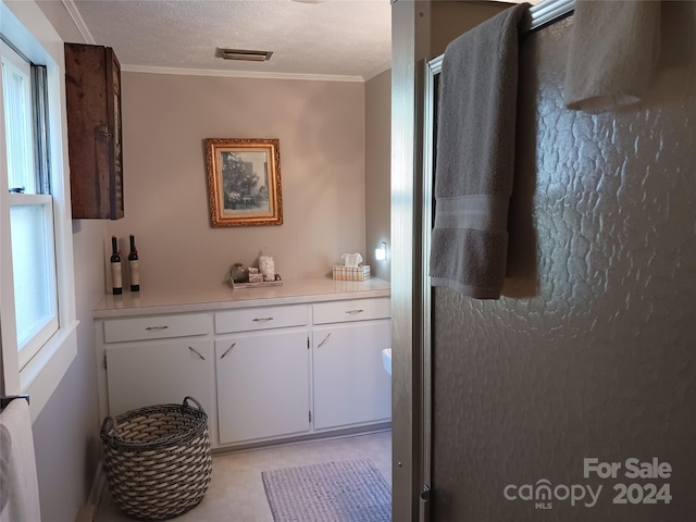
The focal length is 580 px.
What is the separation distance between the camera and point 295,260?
379cm

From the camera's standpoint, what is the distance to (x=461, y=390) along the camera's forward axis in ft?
3.46

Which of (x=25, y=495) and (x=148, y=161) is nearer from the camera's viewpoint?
(x=25, y=495)

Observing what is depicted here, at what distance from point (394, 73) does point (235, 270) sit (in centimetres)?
245

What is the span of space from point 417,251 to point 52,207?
151cm

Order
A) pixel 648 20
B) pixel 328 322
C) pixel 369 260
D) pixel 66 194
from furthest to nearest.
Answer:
pixel 369 260
pixel 328 322
pixel 66 194
pixel 648 20

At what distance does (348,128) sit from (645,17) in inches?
130

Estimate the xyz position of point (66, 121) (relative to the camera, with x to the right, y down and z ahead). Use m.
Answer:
(-1.06, -0.53, 2.19)

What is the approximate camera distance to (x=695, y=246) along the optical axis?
0.60m

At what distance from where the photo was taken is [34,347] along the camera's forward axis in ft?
5.90

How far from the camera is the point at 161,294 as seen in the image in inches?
129

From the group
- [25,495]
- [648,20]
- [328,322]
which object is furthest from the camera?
[328,322]

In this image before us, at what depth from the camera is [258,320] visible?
3129 mm

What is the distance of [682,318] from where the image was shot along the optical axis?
2.02 feet

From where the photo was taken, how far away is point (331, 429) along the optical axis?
3.35 metres

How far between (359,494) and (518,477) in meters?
2.04

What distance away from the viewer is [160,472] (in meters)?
2.52

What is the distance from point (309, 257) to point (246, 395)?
3.46 ft

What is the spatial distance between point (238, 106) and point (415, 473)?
286 centimetres

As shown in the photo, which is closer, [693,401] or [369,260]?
[693,401]

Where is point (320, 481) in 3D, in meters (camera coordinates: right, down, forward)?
(-0.14, 1.10, 2.90)

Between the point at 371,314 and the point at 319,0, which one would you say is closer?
the point at 319,0

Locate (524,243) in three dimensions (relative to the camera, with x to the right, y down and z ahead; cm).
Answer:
(26, -3, 86)
